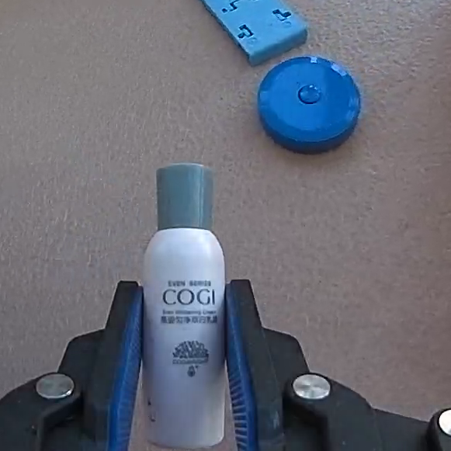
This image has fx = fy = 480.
> Tell me the width of the bottle at (185, 269) in the real world. I need it in mm.
19 millimetres
> Width of the blue round disc please.
(1) 49 millimetres (2) 80 millimetres (3) 133 millimetres (4) 29 millimetres
(1)
> Camera distance of the blue round disc?
(1) 122 millimetres (2) 218 millimetres
(2)
